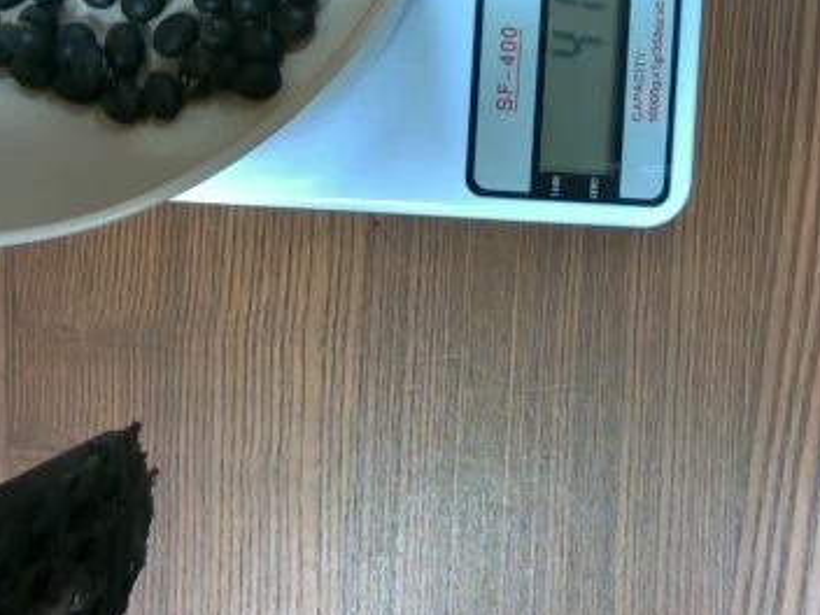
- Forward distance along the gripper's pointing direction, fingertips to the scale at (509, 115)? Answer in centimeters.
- 12.0 centimeters
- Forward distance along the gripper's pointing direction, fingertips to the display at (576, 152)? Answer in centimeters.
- 11.8 centimeters
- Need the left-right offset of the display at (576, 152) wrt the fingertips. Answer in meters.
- right by 0.016 meters
